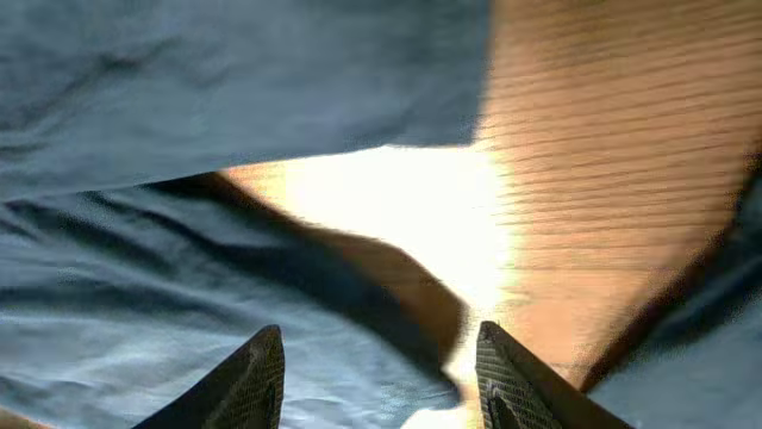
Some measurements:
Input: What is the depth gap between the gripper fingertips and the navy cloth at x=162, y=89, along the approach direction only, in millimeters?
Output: roughly 105 mm
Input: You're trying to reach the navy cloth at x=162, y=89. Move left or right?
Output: left
